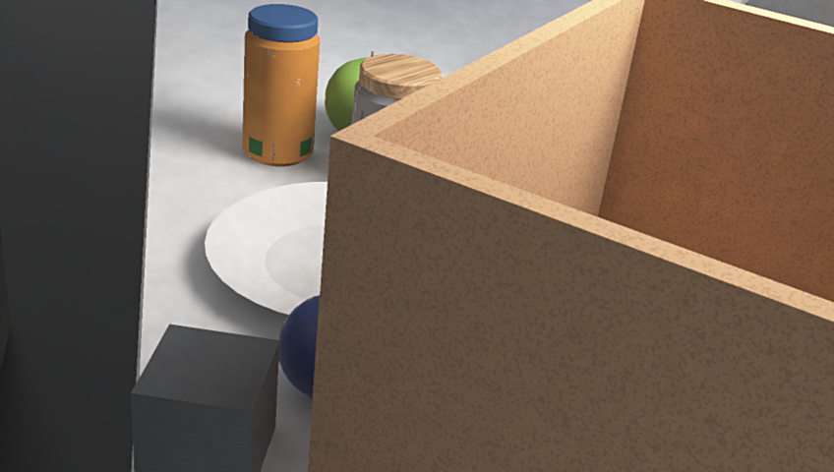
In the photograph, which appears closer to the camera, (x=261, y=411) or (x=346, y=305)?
(x=346, y=305)

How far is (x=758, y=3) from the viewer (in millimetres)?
3370

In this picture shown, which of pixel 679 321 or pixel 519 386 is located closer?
pixel 679 321

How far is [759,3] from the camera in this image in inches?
132.65

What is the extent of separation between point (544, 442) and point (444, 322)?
0.071 meters

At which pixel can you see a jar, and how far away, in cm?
(280, 84), 87.9 cm

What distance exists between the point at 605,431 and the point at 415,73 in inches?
18.59

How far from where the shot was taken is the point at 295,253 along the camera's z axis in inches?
31.23

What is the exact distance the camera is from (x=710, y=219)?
31.00 inches

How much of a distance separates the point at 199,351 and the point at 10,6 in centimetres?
310.5

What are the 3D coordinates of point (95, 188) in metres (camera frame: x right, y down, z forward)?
(-0.729, -0.108, 2.368)

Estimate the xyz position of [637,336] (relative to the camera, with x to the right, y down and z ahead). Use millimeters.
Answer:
(90, 41, 424)

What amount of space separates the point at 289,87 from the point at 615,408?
0.518 metres

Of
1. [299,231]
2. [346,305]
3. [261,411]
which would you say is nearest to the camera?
[346,305]

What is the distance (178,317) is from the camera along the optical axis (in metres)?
0.713

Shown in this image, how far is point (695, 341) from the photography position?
1.348 ft

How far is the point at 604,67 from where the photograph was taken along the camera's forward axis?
724 mm

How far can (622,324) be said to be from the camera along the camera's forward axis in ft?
1.399
